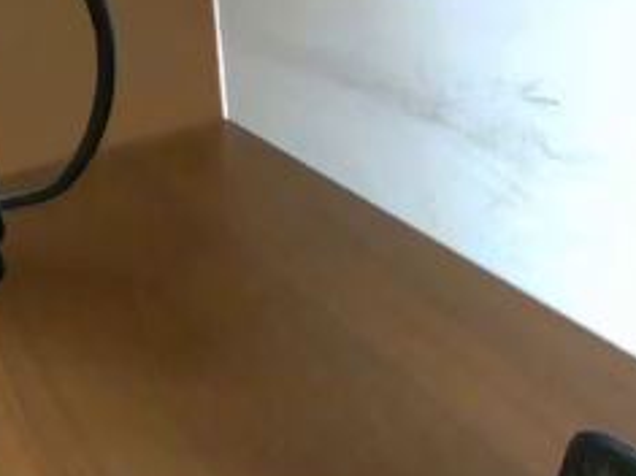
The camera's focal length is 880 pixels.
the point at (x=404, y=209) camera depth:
35.4 inches
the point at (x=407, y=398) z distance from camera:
26.2 inches
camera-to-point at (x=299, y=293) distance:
31.1 inches
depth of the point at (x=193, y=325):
29.3 inches
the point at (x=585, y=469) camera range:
4.0 inches
